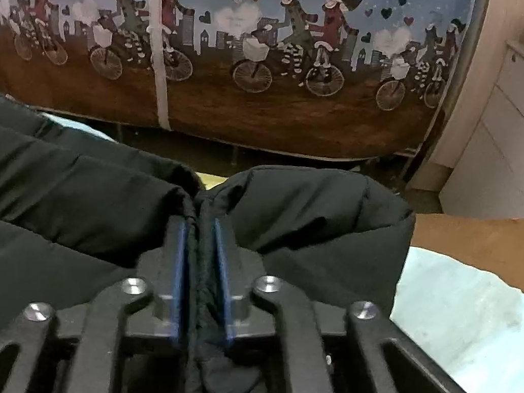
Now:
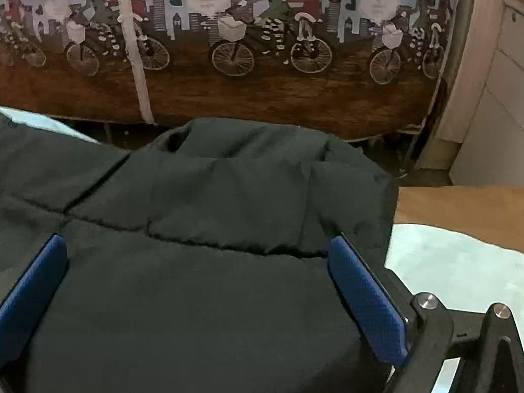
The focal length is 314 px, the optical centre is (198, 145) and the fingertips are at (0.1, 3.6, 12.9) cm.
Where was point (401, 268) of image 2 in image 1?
[401, 280]
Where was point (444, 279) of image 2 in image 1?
[429, 292]
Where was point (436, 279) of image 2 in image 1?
[423, 291]
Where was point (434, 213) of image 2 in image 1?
[427, 238]
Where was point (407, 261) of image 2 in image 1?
[406, 276]
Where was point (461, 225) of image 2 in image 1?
[447, 249]
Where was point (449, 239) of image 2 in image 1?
[436, 260]
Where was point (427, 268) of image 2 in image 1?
[419, 282]
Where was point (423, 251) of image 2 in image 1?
[418, 268]
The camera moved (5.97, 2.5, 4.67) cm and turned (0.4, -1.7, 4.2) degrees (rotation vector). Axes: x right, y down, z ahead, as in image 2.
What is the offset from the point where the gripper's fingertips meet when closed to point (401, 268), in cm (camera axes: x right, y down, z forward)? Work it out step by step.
Match in image 1: (401, 280)
Lens distortion: too large to triangulate
Depth by eye ≈ 15.6 cm
Right of the camera ≈ 12.8 cm
Down from the camera ≈ 7.7 cm
From the fingertips = (right, down, depth) − fingertips = (12.8, 7.7, 15.6) − (0.1, 3.6, 12.9) = (12.7, 4.1, 2.7) cm
Between the fingers? no
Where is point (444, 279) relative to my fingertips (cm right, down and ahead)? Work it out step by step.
Match in image 1: (429, 292)
Lens distortion: too large to triangulate
Depth by eye ≈ 14.5 cm
Right of the camera ≈ 16.2 cm
Down from the camera ≈ 8.9 cm
From the fingertips = (right, down, depth) − fingertips = (16.2, 8.9, 14.5) − (0.1, 3.6, 12.9) = (16.1, 5.3, 1.6) cm
Between the fingers? no
